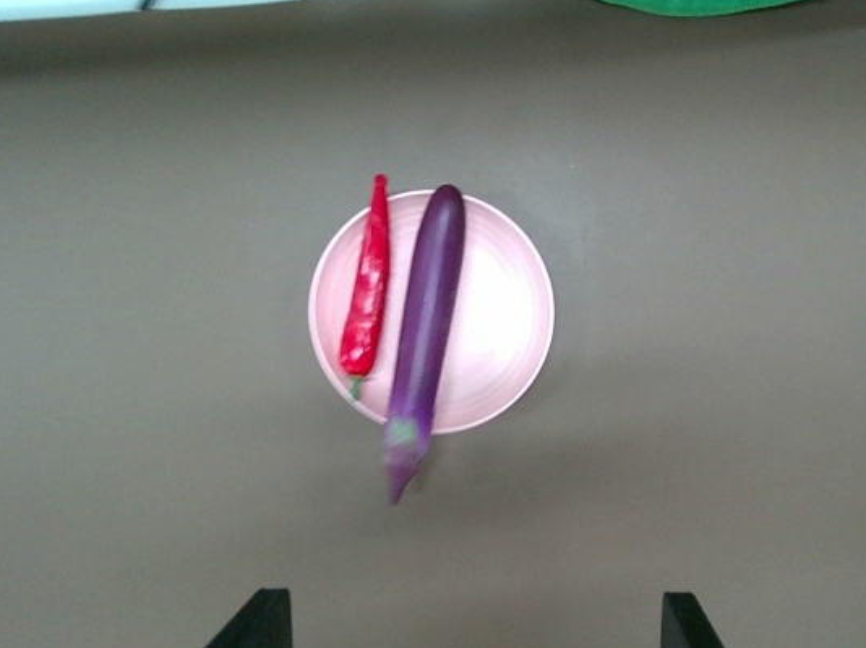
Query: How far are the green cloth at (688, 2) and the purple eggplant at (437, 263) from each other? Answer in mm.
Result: 301 mm.
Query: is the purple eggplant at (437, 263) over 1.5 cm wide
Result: Yes.
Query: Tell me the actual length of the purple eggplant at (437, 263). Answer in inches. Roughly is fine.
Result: 11 in.
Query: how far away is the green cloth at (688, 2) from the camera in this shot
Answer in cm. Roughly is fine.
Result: 52 cm.
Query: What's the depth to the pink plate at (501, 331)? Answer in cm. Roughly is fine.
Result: 53 cm.
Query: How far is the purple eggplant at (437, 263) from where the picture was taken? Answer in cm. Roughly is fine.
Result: 49 cm.
